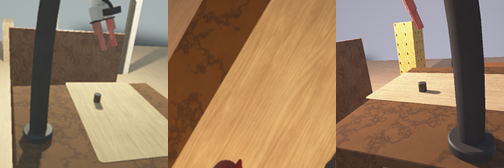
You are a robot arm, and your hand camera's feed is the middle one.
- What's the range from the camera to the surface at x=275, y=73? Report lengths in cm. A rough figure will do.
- It's 39 cm away.
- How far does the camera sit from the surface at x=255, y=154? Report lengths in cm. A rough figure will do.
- Estimated at 36 cm.
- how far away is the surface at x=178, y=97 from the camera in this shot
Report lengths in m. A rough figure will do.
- Somewhere near 0.45 m.
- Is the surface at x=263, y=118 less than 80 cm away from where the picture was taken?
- yes
